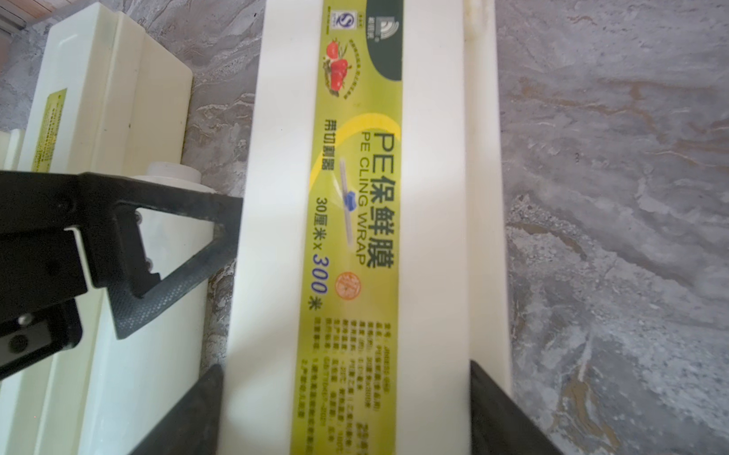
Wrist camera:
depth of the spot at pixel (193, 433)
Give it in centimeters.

7.4 cm.

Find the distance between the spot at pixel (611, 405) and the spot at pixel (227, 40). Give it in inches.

15.5 in.

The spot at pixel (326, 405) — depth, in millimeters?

88 mm.

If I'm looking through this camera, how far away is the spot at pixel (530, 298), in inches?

7.0 in.

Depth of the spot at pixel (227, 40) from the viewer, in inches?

11.4 in.

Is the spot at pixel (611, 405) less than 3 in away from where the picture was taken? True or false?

False.

